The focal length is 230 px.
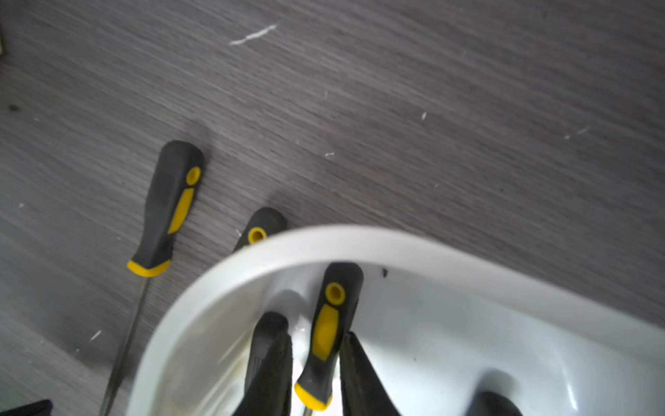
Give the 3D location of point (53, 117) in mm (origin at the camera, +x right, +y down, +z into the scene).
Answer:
(-144, -46, 125)

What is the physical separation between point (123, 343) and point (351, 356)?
0.137 meters

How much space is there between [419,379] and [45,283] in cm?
21.4

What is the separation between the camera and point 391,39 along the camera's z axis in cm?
9.8

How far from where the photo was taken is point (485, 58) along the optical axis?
0.308ft

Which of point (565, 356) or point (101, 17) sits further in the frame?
point (101, 17)

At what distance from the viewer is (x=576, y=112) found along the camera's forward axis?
0.091m

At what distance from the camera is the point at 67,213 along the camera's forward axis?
13.0cm

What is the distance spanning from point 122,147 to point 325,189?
108 millimetres

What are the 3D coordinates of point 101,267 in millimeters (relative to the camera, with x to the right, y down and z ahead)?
(-123, 30, 130)

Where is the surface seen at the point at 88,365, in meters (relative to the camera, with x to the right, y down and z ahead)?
(-0.138, 0.087, 0.139)

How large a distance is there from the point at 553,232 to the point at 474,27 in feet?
0.277

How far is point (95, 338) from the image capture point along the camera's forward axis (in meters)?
0.136

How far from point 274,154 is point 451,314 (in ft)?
0.342

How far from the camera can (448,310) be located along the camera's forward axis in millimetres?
103

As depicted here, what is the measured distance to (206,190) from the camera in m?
0.116

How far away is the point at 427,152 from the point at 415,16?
0.052 m

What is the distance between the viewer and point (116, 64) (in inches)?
4.61

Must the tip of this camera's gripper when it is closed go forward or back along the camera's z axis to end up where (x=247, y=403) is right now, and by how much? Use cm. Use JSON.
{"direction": "back", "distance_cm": 3.6}

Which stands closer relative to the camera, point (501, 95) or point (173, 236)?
point (501, 95)

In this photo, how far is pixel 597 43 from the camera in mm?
88

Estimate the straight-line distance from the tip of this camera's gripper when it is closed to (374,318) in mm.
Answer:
28

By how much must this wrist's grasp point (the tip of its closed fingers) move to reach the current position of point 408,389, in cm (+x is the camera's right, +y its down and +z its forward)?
(4.1, 2.8, 1.4)

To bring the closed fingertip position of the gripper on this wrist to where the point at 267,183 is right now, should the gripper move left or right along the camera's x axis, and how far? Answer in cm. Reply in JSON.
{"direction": "left", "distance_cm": 2.6}
